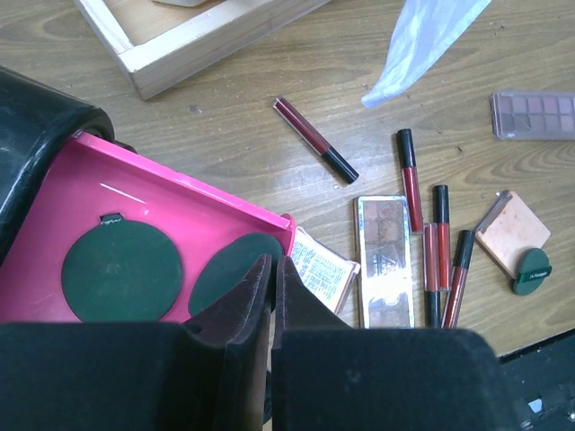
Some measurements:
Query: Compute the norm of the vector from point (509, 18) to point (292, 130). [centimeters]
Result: Approximately 29.3 centimeters.
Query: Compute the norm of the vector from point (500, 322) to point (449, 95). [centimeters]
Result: Approximately 24.3 centimeters.
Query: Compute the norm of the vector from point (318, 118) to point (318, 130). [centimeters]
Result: Approximately 1.2 centimeters.
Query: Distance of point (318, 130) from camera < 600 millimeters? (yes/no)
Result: Yes.
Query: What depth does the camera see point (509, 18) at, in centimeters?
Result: Approximately 39.4 centimeters.
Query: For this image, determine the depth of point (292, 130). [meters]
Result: Approximately 0.328 meters.
